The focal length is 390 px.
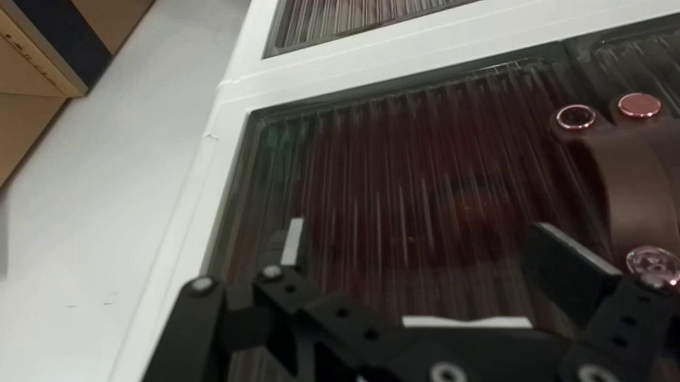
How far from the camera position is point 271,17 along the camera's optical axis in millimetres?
358

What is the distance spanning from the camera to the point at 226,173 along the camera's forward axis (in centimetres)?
24.4

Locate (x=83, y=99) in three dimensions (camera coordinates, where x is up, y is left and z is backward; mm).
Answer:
(250, 695, -1055)

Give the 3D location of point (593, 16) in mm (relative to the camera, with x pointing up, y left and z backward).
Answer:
(110, -159, -245)

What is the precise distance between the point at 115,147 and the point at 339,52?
0.750 meters

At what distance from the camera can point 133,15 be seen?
1.291 m

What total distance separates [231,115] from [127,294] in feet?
1.443

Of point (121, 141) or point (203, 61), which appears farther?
point (203, 61)

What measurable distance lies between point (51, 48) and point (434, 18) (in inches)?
42.70

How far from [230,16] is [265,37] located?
91.0 centimetres

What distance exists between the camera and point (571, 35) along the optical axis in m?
0.244

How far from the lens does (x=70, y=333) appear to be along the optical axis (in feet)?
1.856

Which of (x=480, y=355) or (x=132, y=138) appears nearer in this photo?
(x=480, y=355)

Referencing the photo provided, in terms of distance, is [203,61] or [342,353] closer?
[342,353]

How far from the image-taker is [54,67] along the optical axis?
98.8 cm

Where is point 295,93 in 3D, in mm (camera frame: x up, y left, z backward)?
(70, 32, -276)

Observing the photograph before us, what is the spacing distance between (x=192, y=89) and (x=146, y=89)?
158mm

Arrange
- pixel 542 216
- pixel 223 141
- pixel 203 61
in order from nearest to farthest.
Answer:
1. pixel 542 216
2. pixel 223 141
3. pixel 203 61

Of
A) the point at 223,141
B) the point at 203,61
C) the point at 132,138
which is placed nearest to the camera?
the point at 223,141

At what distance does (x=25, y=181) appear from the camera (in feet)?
2.863

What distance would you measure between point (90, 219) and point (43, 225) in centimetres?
11.5

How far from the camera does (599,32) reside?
0.239m

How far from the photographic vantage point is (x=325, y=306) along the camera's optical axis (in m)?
0.094
